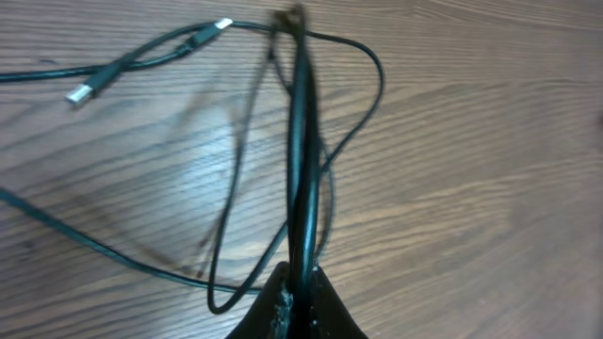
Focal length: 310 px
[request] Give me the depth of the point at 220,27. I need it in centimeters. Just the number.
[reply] 24.4
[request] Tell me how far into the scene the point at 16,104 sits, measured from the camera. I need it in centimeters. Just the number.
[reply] 18.7
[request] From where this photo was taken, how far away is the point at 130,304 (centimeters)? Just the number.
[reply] 20.5
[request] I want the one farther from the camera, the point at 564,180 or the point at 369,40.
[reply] point at 564,180
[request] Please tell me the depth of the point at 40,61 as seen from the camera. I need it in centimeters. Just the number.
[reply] 19.4
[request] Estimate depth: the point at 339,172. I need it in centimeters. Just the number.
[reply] 28.4
